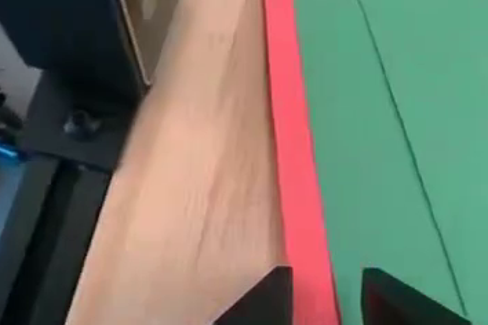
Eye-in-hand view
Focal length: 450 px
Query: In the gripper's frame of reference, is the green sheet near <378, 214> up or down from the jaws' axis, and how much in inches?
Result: Up: 0.4 in.
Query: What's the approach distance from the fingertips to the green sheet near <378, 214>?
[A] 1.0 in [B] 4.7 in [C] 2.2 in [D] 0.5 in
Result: A
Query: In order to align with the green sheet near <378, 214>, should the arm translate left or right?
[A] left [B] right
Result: B
